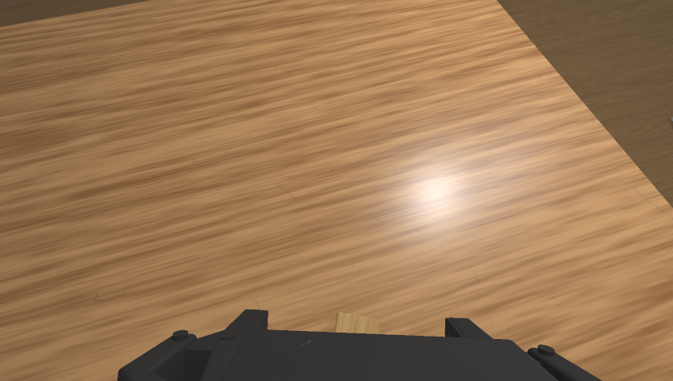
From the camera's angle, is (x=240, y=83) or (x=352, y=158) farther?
(x=240, y=83)

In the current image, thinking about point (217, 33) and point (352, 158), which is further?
point (217, 33)

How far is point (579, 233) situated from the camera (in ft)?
0.86

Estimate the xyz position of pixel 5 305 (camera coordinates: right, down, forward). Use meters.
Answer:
(-0.256, 0.089, 0.241)

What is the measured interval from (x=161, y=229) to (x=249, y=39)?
0.24 m

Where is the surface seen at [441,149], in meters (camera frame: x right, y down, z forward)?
(0.102, -0.040, 0.301)

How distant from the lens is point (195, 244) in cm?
26.1

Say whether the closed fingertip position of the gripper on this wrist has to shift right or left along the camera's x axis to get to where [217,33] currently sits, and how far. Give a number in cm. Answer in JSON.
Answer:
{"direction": "left", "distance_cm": 15.4}

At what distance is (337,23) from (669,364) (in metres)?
0.44

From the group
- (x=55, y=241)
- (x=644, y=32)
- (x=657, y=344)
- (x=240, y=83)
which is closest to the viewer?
(x=657, y=344)

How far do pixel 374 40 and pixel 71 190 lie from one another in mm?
350

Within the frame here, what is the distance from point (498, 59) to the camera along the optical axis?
35.5 cm

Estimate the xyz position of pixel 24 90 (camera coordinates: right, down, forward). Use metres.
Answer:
(-0.342, -0.110, 0.341)

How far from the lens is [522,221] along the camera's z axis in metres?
0.27

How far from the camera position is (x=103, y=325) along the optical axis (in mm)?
234

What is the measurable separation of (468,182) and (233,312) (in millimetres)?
228

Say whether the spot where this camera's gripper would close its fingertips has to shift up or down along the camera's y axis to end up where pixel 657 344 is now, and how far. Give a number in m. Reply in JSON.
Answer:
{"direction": "down", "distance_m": 0.053}

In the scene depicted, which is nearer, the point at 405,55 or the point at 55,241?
the point at 55,241

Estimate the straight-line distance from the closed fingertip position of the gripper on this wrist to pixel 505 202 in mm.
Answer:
210

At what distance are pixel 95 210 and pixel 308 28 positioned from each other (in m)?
0.30

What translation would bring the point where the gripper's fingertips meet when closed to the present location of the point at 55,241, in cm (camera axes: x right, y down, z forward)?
(-24.5, -1.5, 13.5)

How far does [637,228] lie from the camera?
264 millimetres

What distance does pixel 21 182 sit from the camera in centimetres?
28.9

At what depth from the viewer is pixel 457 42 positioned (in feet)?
1.21

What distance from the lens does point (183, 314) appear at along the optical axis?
23.6 centimetres

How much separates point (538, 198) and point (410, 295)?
14.8 cm

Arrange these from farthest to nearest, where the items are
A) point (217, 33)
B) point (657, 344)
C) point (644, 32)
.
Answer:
point (644, 32), point (217, 33), point (657, 344)
